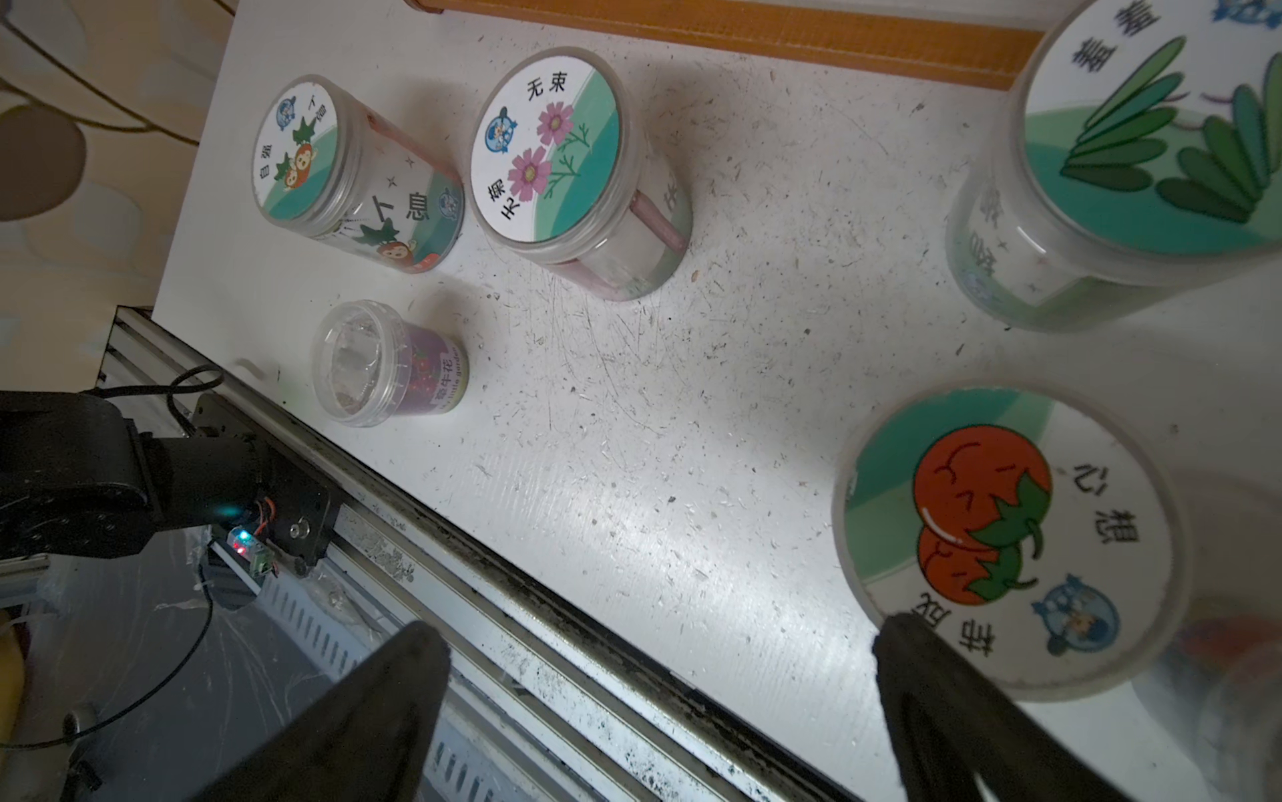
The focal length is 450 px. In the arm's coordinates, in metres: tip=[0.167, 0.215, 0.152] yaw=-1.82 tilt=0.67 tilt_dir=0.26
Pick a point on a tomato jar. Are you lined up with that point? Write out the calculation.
Tomato jar: pixel (349, 185)
Where the gripper would land if lowered straight down: (755, 530)
Gap right in the image: about -0.212 m
Gap up in the image: about 0.174 m
Image right, in the arm's axes = (cos(yaw), sin(yaw)) = (cos(-1.82), sin(-1.82)) = (-0.247, -0.969)
Image up, in the arm's axes = (-sin(yaw), cos(yaw)) = (0.969, -0.247)
Move = gap right * image right + gap up * image up = -0.212 * (-0.247, -0.969) + 0.174 * (0.969, -0.247) = (0.221, 0.162) m
Target = tip + move = (0.167, 0.215) + (0.221, 0.162) = (0.388, 0.377) m
Length of the move = sqrt(0.221^2 + 0.162^2) = 0.274 m
Lined up (within 0.02 m)? 0.274 >= 0.02, so no
